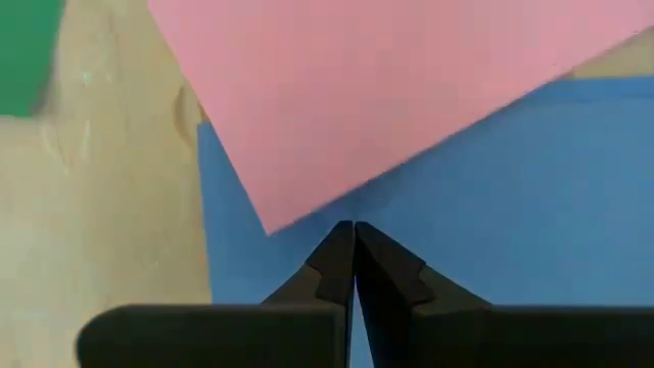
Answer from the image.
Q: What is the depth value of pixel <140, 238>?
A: 110 mm
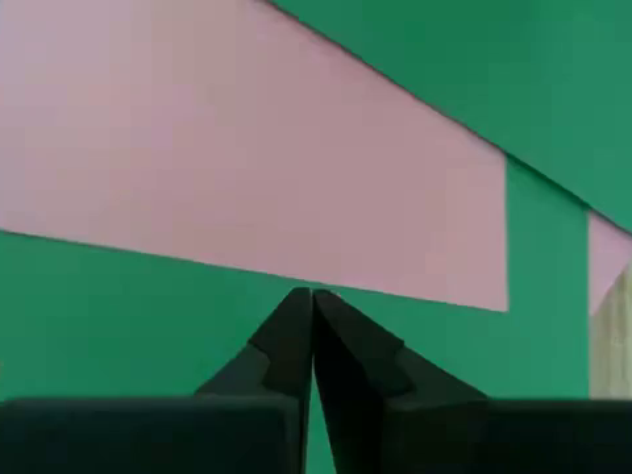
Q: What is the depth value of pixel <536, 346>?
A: 187 mm
